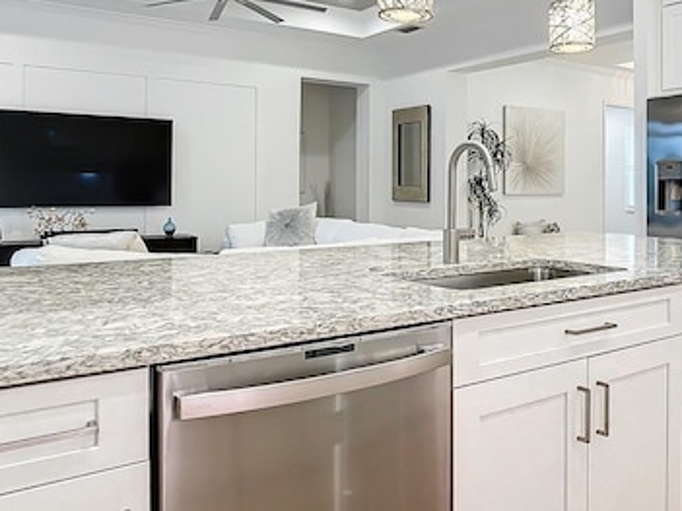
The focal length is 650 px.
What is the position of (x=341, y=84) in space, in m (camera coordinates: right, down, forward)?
(0.02, -2.23, 8.41)

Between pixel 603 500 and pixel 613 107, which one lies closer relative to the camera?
pixel 603 500

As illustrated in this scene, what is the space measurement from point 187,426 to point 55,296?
0.63 m

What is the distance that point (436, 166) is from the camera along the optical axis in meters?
7.48

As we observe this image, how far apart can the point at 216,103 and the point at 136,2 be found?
4.29ft

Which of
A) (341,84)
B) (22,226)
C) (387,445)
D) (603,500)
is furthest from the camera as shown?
(341,84)

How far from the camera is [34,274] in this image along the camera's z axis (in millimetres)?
1968

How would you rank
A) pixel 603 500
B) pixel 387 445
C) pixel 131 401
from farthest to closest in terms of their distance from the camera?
1. pixel 603 500
2. pixel 387 445
3. pixel 131 401

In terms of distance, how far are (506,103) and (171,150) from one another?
391 centimetres

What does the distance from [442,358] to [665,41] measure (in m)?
3.78

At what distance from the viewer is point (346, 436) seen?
130 cm

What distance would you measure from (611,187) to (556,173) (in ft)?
4.10

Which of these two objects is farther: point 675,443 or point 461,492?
point 675,443

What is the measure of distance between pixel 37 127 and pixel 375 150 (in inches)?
150

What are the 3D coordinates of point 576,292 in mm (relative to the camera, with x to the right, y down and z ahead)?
(577, 91, 1550)

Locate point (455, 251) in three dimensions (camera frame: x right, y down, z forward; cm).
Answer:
(38, -1, 214)

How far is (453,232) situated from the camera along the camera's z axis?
2147mm

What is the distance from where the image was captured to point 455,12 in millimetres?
6437

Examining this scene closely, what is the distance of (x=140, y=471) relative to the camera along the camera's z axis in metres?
1.13

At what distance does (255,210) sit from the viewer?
7.57 metres

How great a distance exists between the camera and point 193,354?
1139 millimetres

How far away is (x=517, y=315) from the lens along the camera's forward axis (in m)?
1.49

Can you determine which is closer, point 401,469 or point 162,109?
point 401,469
